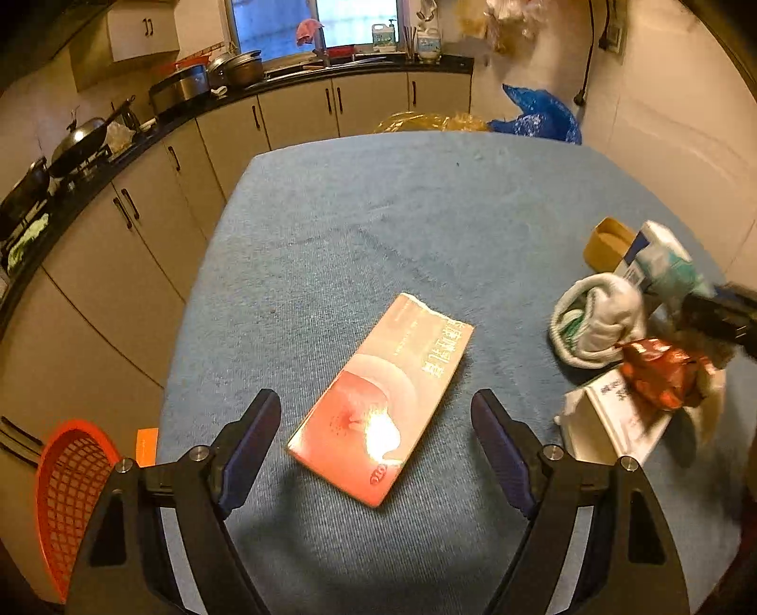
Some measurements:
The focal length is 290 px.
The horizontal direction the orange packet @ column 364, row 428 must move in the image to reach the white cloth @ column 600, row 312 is right.
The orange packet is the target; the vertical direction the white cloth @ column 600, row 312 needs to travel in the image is down.
